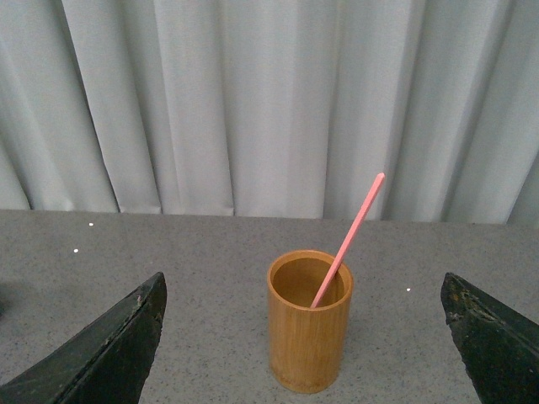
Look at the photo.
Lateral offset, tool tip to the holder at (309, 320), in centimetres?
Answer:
Looks like 2.6 centimetres to the right.
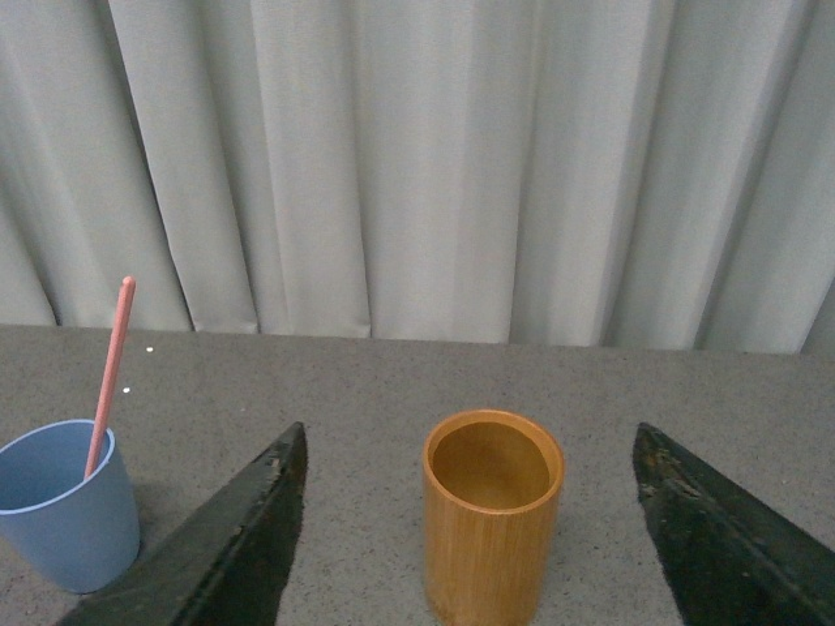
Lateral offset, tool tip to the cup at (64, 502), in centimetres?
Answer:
Looks like 22.5 centimetres to the left.
